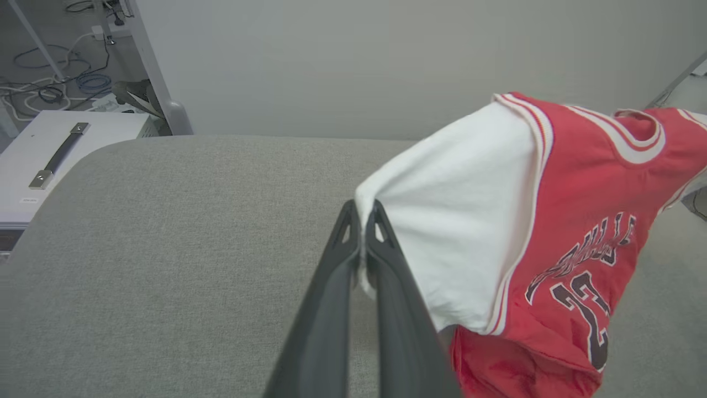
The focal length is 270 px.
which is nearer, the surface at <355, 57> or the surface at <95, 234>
surface at <95, 234>
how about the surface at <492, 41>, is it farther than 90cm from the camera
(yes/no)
no
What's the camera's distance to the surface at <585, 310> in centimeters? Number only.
25.3
